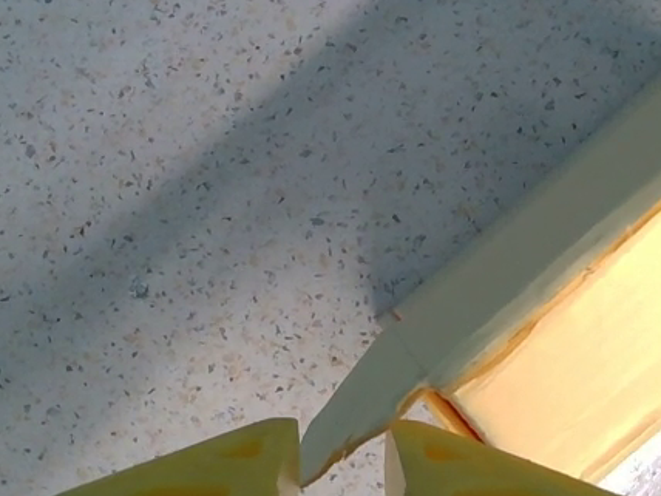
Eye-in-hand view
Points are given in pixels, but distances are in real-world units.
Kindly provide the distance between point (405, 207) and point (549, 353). approximately 11.5 cm
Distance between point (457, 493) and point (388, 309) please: approximately 15.4 cm
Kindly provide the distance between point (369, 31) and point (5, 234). approximately 16.3 cm
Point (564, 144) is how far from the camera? approximately 22.2 cm
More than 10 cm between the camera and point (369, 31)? yes
